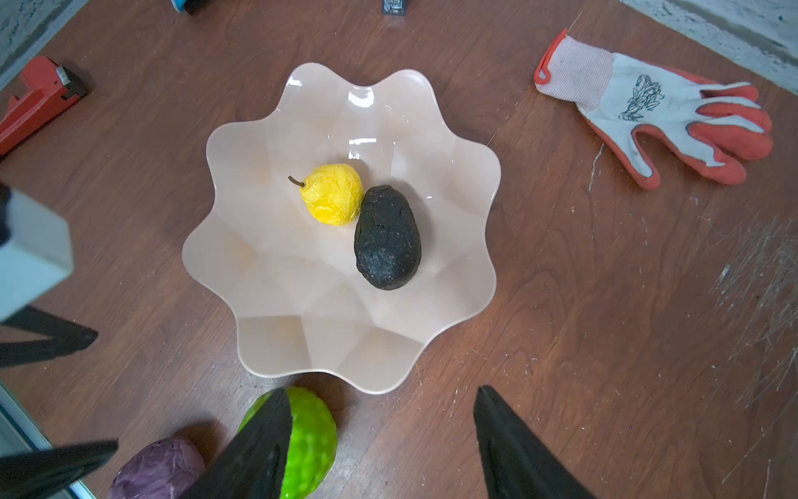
[request] In centimetres, what is the displacement from the camera's optical center to the avocado? Use the axes x right, y down, z forward.
[reply] (0.2, -0.9, 22.3)
[request] Estimate the position of the bumpy green ball with respect to the gripper's fingertips: three numbers x, y, z in centimetres, camera axes x right, y down, z forward.
[reply] (-5.0, 8.2, 11.2)
